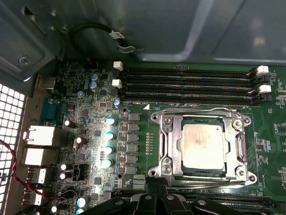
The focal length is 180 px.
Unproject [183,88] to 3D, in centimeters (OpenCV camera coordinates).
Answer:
(4.3, -2.2, 18.8)

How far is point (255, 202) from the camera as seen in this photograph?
159 millimetres

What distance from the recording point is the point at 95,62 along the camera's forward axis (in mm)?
202

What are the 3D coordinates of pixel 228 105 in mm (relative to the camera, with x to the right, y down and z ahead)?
(89, -5, 185)

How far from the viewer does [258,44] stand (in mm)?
163

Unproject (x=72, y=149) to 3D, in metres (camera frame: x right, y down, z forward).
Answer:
(-0.071, 0.041, 0.180)

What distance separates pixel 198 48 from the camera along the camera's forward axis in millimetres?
174

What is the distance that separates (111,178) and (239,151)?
12.7 cm

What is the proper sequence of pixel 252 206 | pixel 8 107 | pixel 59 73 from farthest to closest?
pixel 59 73 > pixel 252 206 > pixel 8 107

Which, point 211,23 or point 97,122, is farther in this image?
point 97,122

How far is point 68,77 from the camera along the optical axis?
0.653 ft

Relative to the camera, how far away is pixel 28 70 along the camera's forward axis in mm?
141

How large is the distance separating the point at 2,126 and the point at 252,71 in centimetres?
23.1

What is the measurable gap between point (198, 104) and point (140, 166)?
0.287 ft

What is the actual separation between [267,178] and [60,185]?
200mm

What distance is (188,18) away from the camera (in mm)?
141

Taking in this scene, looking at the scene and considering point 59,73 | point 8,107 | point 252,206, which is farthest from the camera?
point 59,73

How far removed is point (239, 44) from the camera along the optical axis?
0.164 meters

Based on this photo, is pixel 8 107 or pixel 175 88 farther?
pixel 175 88

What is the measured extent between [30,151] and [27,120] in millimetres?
28

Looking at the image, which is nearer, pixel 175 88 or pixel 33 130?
pixel 33 130

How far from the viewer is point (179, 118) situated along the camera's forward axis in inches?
6.96

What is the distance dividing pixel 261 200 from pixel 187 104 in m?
0.110
